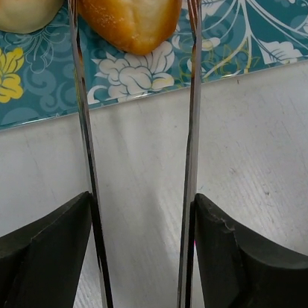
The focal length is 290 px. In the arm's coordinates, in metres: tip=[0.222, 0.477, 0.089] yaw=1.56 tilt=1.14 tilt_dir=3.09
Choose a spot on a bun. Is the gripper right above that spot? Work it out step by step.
Bun: pixel (8, 2)
Where the gripper would land: (136, 213)
Error right in the picture ≈ -0.091 m
Error up in the picture ≈ 0.136 m
Picture right, in the arm's axes = (cos(yaw), sin(yaw)) = (cos(1.56), sin(1.56)) = (0.011, 1.000)
Picture up, in the arm's axes = (-sin(yaw), cos(yaw)) = (-1.000, 0.011)
Move = error right * picture right + error up * picture up = -0.091 * (0.011, 1.000) + 0.136 * (-1.000, 0.011) = (-0.137, -0.090) m
Target = tip + move = (0.222, 0.477) + (-0.137, -0.090) = (0.085, 0.387) m
Distance to move = sqrt((-0.137)^2 + (-0.090)^2) = 0.164 m
Lined up (within 0.02 m)? 0.164 >= 0.02, so no
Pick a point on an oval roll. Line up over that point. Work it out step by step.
Oval roll: pixel (132, 9)
Where the gripper would land: (136, 213)
Error right in the picture ≈ -0.007 m
Error up in the picture ≈ 0.130 m
Picture right, in the arm's axes = (cos(yaw), sin(yaw)) = (cos(1.56), sin(1.56)) = (0.011, 1.000)
Picture up, in the arm's axes = (-sin(yaw), cos(yaw)) = (-1.000, 0.011)
Move = error right * picture right + error up * picture up = -0.007 * (0.011, 1.000) + 0.130 * (-1.000, 0.011) = (-0.130, -0.006) m
Target = tip + move = (0.222, 0.477) + (-0.130, -0.006) = (0.092, 0.471) m
Distance to move = sqrt((-0.130)^2 + (-0.006)^2) = 0.130 m
Lined up before the move (within 0.02 m)? 0.130 >= 0.02, so no
